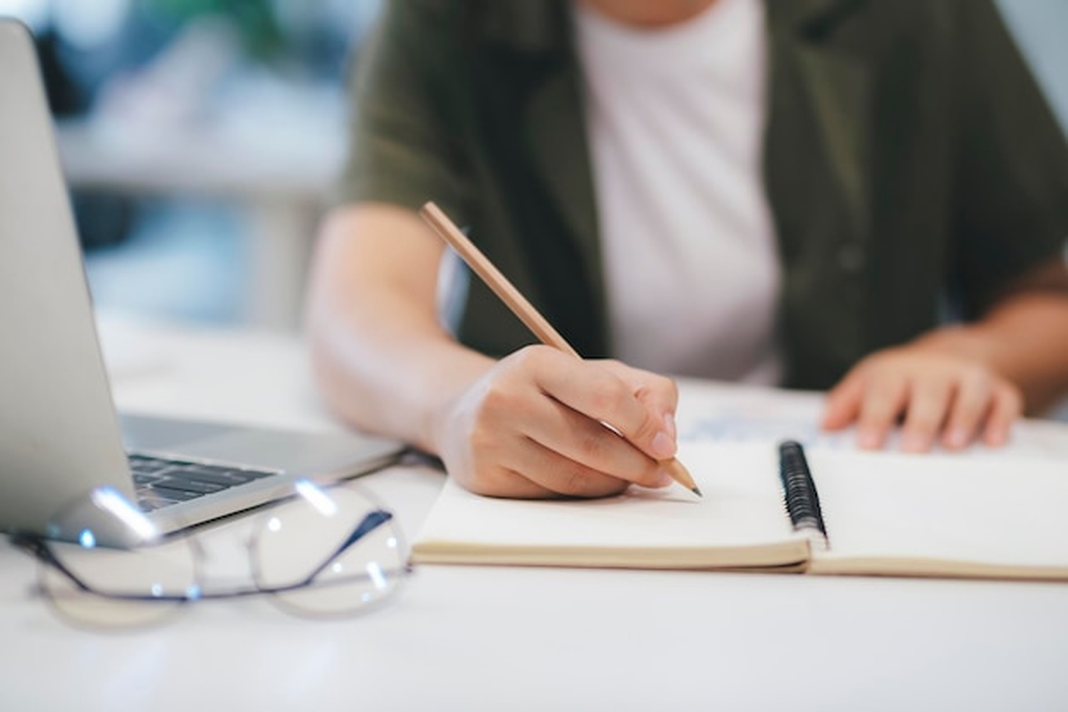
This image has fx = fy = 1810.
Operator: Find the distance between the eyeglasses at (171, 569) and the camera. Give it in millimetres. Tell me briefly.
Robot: Measured from the camera, the eyeglasses at (171, 569) is 673 mm away.
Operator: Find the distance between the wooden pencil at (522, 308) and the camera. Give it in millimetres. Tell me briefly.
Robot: Measured from the camera, the wooden pencil at (522, 308) is 743 mm away.
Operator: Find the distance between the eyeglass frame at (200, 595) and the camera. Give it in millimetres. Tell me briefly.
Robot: Measured from the camera, the eyeglass frame at (200, 595) is 658 mm away.
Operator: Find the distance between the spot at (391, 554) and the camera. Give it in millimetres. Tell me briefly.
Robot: Measured from the camera, the spot at (391, 554) is 674 mm away.
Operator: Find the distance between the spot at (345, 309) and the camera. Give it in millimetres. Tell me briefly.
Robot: Measured from the camera, the spot at (345, 309) is 980 mm away.
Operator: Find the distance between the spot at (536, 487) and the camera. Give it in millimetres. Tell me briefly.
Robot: Measured from the camera, the spot at (536, 487) is 743 mm away.
